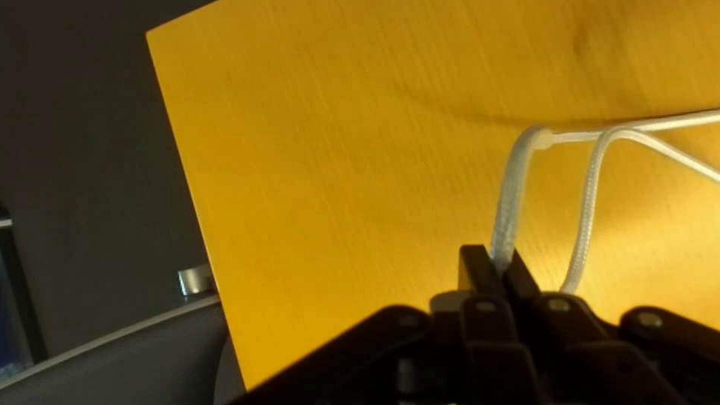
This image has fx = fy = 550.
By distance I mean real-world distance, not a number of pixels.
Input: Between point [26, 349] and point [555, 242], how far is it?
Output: approx. 205 cm
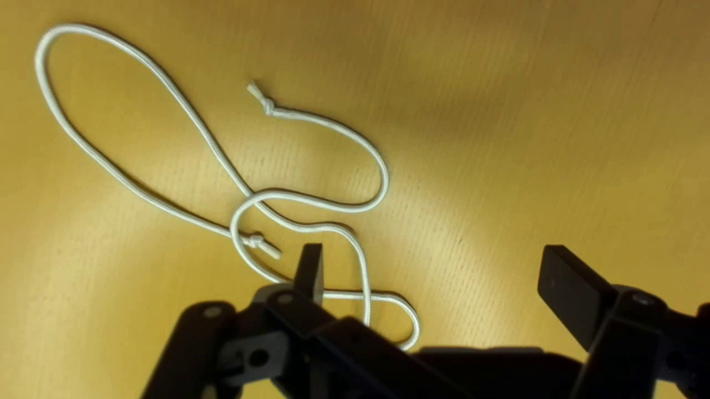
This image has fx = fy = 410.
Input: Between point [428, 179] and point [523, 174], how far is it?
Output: approx. 8 cm
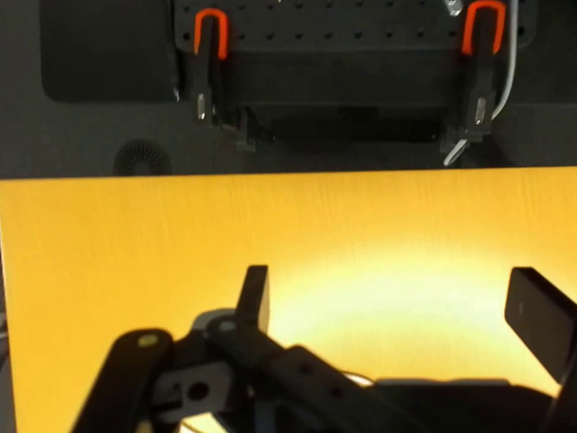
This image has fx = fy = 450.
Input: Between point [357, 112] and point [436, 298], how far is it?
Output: approx. 21 cm
